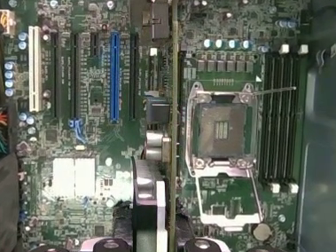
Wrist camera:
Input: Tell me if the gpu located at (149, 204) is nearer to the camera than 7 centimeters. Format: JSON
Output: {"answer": false}
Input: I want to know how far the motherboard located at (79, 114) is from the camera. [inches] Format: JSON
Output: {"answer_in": 14.2}
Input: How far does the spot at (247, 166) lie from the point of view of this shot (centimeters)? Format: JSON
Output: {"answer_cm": 38.9}
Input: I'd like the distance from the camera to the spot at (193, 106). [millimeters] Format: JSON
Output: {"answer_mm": 374}
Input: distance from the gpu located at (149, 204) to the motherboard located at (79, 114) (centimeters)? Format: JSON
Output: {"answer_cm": 25.1}
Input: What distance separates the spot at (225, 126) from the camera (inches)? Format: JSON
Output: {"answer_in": 15.0}
